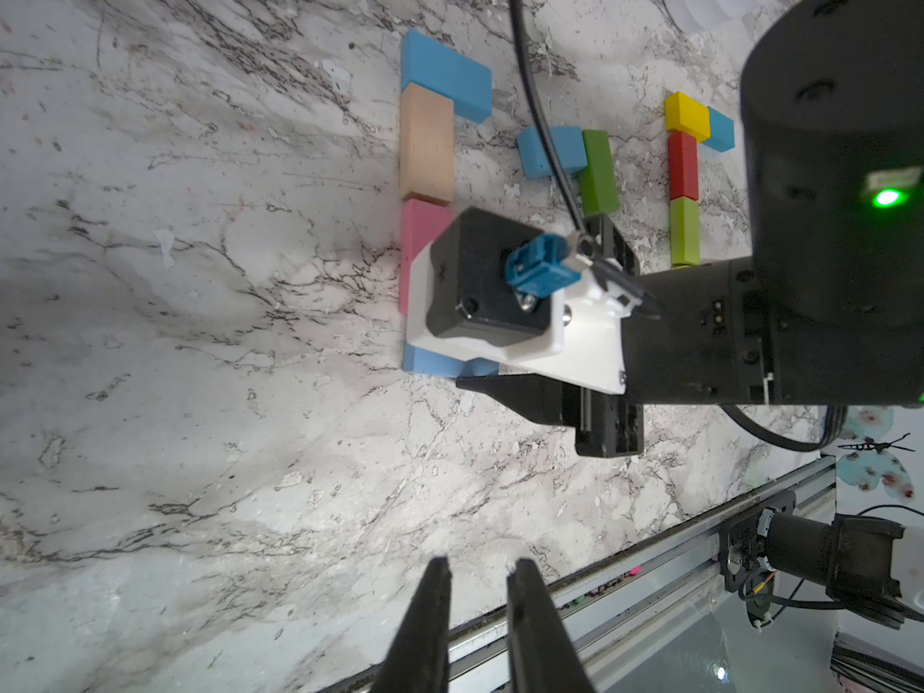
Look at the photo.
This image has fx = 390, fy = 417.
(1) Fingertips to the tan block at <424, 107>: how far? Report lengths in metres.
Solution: About 0.229 m
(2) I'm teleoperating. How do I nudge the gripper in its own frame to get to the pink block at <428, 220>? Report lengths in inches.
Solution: Left: 1.1 in, up: 2.0 in, forward: 6.7 in
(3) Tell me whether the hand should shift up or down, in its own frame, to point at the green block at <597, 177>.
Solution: Up
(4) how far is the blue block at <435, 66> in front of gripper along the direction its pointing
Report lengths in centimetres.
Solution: About 21.5 cm
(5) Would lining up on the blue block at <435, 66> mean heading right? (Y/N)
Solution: N
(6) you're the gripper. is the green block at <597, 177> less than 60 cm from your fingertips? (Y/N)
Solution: Y
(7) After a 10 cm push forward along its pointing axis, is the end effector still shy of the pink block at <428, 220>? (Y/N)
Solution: Y
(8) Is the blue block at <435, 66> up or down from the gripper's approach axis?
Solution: Up
